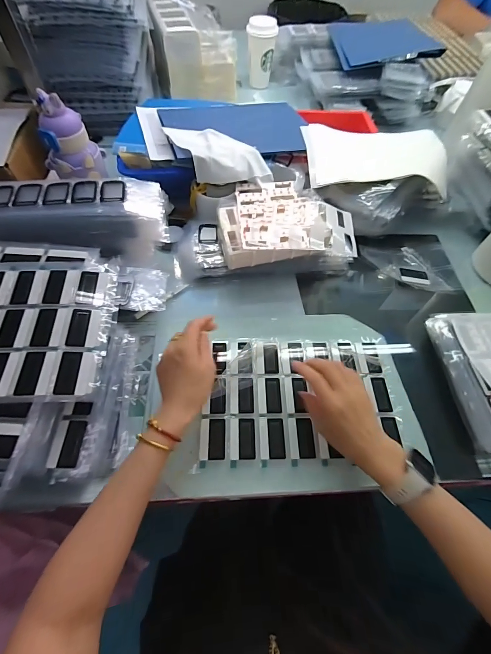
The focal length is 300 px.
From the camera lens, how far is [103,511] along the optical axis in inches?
12.02

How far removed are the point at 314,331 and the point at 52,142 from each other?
1.793ft

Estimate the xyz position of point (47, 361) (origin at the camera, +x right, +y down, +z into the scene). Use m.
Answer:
(-0.235, 0.041, 0.362)

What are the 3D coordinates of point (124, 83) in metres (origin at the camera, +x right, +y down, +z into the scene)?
(-0.291, -0.584, 0.730)

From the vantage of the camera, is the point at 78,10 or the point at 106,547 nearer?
the point at 106,547

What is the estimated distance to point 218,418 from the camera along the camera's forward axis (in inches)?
16.97

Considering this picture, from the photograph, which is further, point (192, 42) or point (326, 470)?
point (192, 42)

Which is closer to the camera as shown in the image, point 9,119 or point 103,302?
point 103,302

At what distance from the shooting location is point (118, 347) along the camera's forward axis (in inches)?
17.52

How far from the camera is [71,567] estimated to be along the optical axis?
28.2cm

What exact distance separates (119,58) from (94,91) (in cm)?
9.5

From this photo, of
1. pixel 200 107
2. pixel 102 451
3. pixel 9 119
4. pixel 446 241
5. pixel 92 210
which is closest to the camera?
pixel 102 451

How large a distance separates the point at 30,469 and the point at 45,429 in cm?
4.2

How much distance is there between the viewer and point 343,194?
58.2 cm

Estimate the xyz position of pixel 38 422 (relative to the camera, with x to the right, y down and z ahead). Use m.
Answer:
(-0.231, 0.107, 0.340)

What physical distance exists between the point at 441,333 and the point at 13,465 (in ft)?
1.904

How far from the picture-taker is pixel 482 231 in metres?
0.615

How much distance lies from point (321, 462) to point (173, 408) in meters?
0.213

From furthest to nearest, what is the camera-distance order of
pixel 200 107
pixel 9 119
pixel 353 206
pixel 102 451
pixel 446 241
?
pixel 9 119, pixel 200 107, pixel 446 241, pixel 353 206, pixel 102 451

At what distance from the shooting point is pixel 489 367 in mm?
436

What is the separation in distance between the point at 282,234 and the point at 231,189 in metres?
0.153

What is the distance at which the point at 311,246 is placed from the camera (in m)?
0.487

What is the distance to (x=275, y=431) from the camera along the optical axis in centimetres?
42.7
